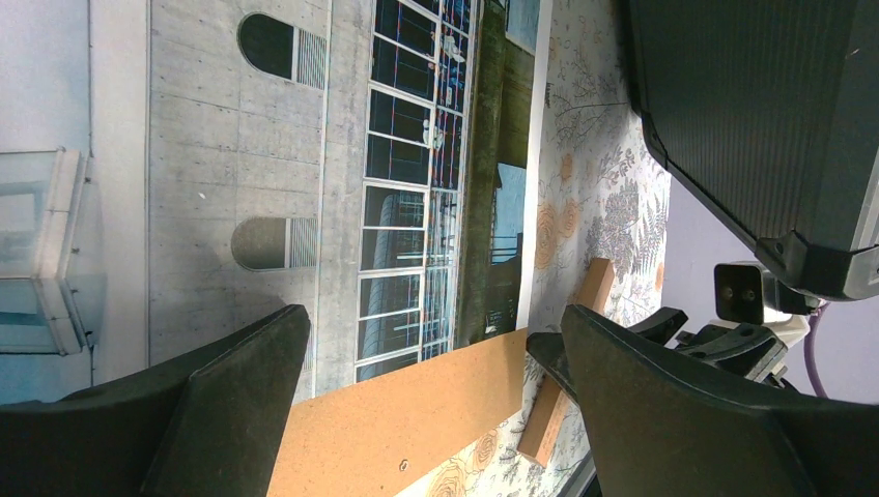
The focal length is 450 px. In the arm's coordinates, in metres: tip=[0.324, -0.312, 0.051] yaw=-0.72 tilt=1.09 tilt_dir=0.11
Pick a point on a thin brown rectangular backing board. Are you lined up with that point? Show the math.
Thin brown rectangular backing board: pixel (407, 416)
Spot straight below the gripper: (357, 292)
Gap right in the image ≈ 0.028 m
Gap up in the image ≈ -0.065 m
Image right, in the arm's axes = (cos(yaw), sin(yaw)) = (cos(-0.72), sin(-0.72)) = (0.752, -0.659)
Image up, in the arm's axes = (-sin(yaw), cos(yaw)) = (0.659, 0.752)
Move = gap right × image right + gap up × image up = 0.028 × (0.752, -0.659) + (-0.065) × (0.659, 0.752) = (-0.022, -0.067) m
Goal = tip + move = (0.324, -0.312) + (-0.022, -0.067) = (0.302, -0.379) m
Length of the move = √((-0.022)² + (-0.067)²) = 0.071 m
Lined up (within 0.02 m)? 0.071 ≥ 0.02, so no
